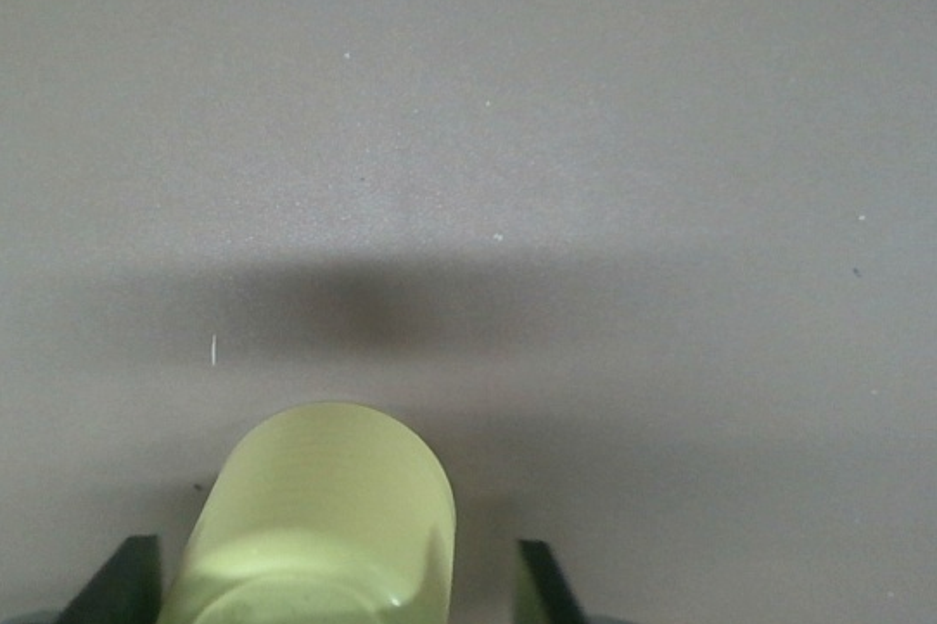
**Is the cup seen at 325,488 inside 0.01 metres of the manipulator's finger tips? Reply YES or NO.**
NO

